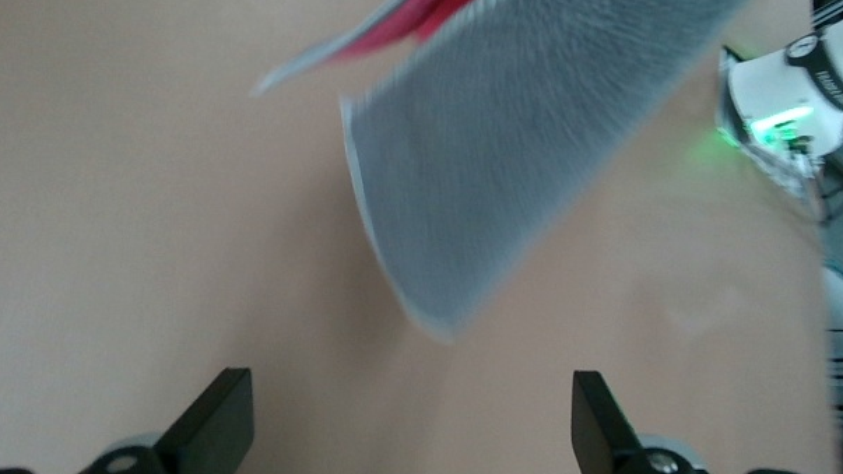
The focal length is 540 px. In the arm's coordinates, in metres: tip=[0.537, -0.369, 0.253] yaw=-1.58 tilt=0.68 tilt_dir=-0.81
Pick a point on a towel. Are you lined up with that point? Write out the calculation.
Towel: pixel (557, 116)
Going straight down, the gripper lands at: (250, 384)
Offset right in the image ≈ 0.025 m
Offset up in the image ≈ 0.075 m
Image right, in the arm's axes = (cos(yaw), sin(yaw)) = (cos(-1.58), sin(-1.58)) = (-0.009, -1.000)
Image up, in the arm's axes = (-sin(yaw), cos(yaw)) = (1.000, -0.009)
Move = offset right * image right + offset up * image up = 0.025 * (-0.009, -1.000) + 0.075 * (1.000, -0.009) = (0.075, -0.026) m
New position = tip + move = (0.537, -0.369) + (0.075, -0.026) = (0.612, -0.395) m
Length of the move = sqrt(0.075^2 + (-0.026)^2) = 0.079 m
Lined up (within 0.02 m)? 0.079 >= 0.02, so no
